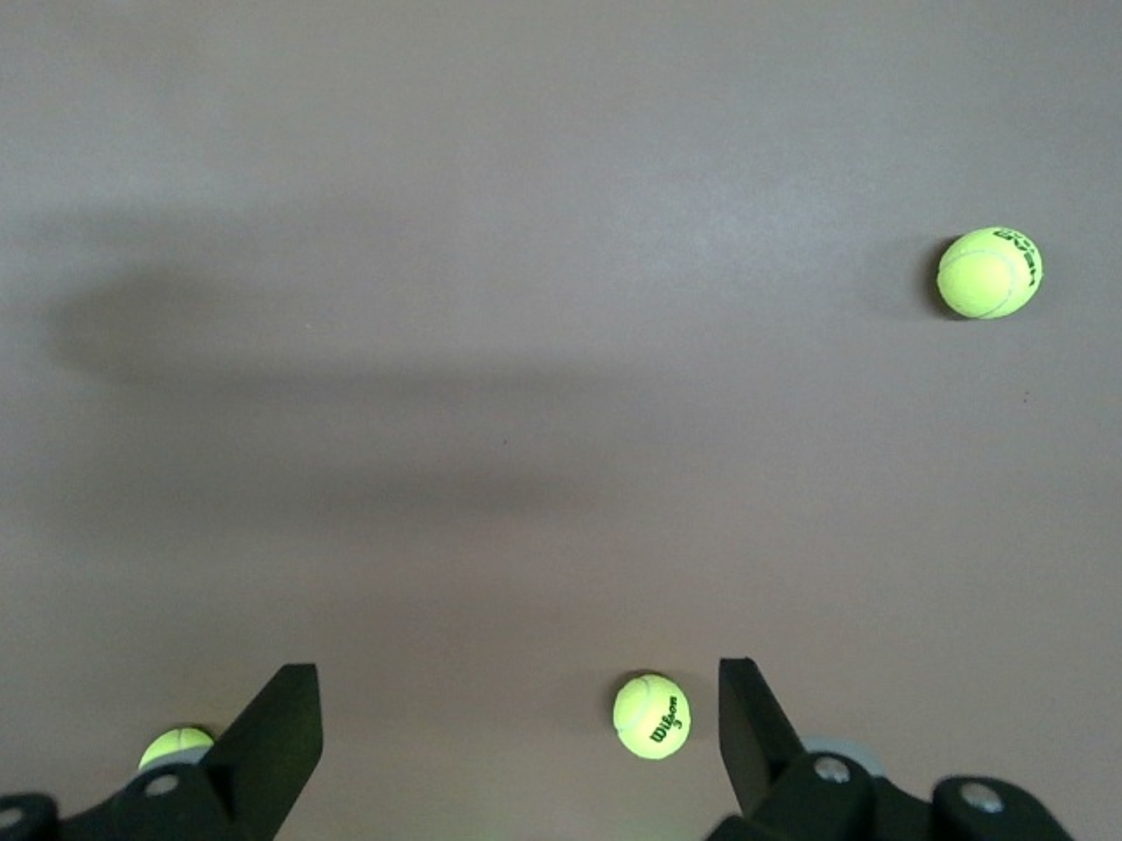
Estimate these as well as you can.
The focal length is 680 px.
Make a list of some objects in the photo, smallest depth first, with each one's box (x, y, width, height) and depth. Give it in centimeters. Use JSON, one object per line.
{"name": "yellow tennis ball", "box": [938, 228, 105, 91], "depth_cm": 48.4}
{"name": "yellow tennis ball", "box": [614, 673, 77, 87], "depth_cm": 58.4}
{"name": "yellow tennis ball", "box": [138, 727, 76, 42], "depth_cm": 67.0}

